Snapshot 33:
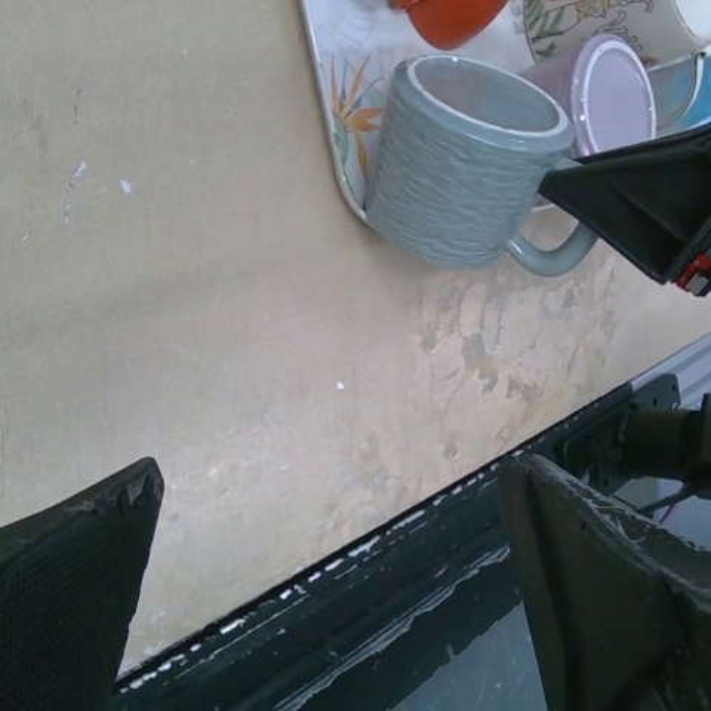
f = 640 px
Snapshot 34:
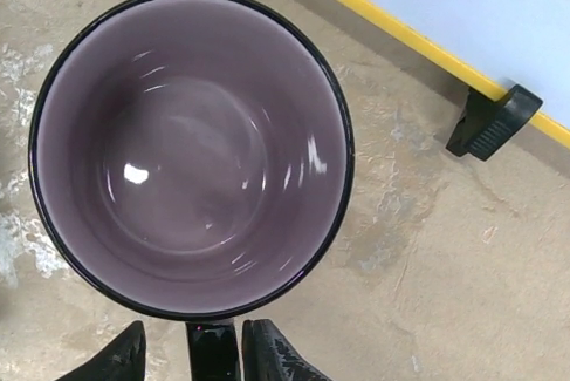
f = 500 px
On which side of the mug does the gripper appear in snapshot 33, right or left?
left

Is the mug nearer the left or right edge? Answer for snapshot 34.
left

